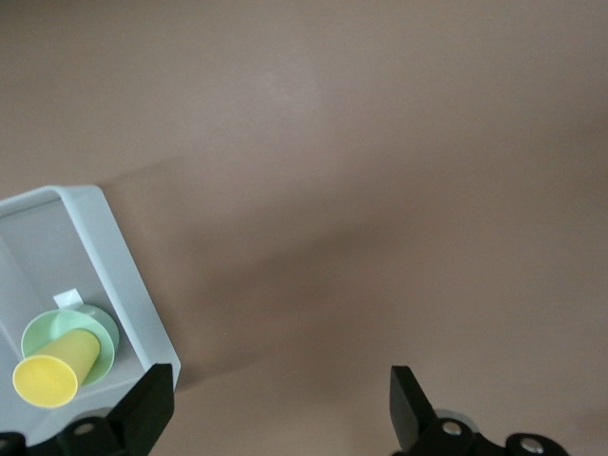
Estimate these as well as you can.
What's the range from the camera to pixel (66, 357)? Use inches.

~18.4 inches

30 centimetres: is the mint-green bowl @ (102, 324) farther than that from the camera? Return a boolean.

True

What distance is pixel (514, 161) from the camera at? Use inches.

~20.7 inches

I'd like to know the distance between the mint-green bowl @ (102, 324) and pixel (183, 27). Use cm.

~42.0 centimetres

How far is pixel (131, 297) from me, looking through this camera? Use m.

~0.480 metres

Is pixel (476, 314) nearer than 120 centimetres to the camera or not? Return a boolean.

True

